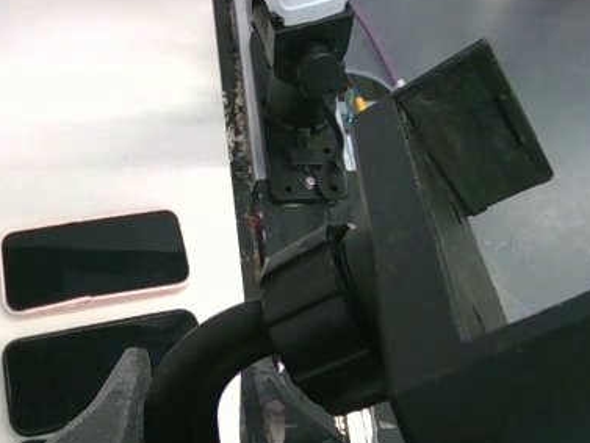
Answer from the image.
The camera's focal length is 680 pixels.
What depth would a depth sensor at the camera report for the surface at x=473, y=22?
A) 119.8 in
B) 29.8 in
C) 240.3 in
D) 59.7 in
B) 29.8 in
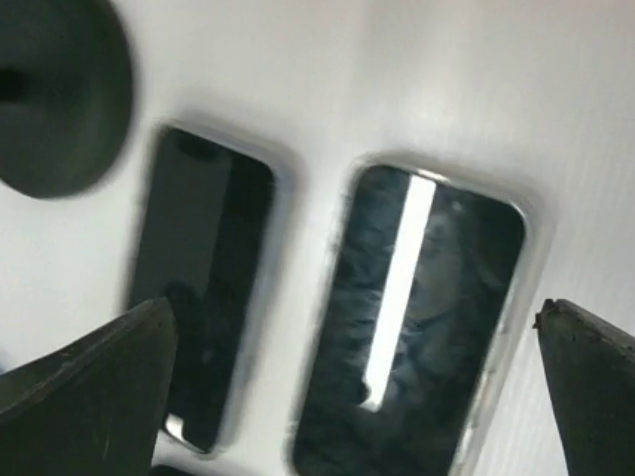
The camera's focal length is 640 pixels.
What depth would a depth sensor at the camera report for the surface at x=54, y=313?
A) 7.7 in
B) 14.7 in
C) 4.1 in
B) 14.7 in
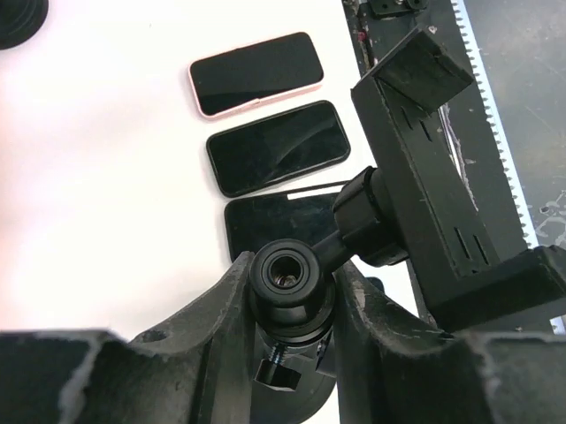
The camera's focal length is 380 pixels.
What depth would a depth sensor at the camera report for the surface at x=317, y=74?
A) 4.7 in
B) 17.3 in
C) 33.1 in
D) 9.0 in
B) 17.3 in
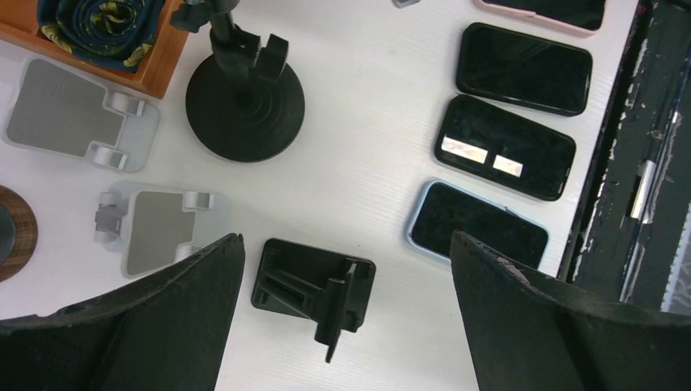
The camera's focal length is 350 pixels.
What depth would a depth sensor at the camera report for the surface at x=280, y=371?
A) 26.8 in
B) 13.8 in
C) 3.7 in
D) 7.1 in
B) 13.8 in
